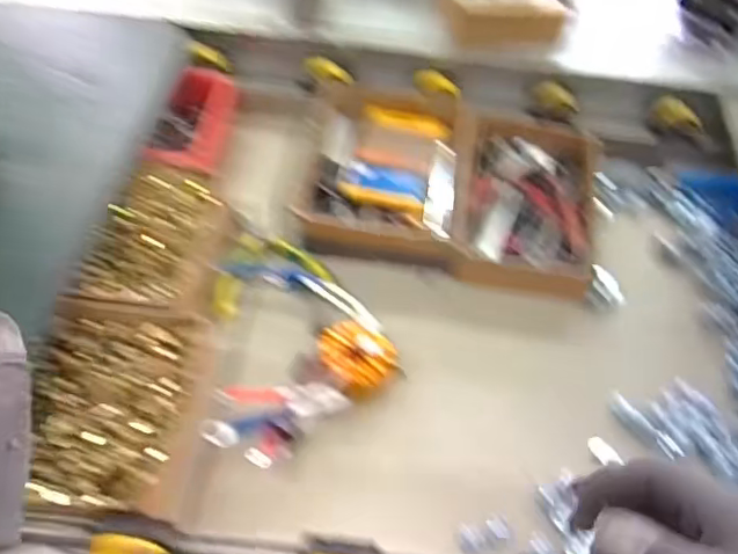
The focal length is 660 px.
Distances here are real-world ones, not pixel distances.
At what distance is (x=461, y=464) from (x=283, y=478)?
0.146m

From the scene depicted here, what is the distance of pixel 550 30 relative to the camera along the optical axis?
744 millimetres

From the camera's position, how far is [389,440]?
562 millimetres

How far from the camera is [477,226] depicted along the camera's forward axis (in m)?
0.667

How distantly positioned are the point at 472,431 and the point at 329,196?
28.7cm

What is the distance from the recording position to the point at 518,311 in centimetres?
64.2

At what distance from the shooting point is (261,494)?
0.522 metres

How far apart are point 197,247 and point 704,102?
583mm

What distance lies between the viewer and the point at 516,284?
2.116 feet

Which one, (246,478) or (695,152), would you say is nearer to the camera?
(246,478)

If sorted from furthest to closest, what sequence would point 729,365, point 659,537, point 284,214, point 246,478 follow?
point 284,214 > point 729,365 > point 246,478 > point 659,537

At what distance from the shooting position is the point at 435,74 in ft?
2.503

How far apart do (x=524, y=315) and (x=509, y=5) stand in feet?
1.182

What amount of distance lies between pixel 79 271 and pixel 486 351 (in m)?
0.375

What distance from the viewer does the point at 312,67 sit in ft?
2.542

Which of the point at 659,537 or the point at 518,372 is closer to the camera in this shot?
the point at 659,537

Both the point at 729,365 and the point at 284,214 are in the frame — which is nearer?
the point at 729,365

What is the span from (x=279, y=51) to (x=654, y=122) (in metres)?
0.443

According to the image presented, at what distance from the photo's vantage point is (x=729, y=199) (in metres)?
0.698

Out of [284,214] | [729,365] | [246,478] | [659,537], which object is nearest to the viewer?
[659,537]

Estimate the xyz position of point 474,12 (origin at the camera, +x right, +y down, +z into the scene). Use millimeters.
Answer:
(121, -303, 750)

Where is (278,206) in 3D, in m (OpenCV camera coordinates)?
(-0.094, -0.073, 0.698)

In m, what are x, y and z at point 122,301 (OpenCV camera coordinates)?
(-0.211, 0.021, 0.584)
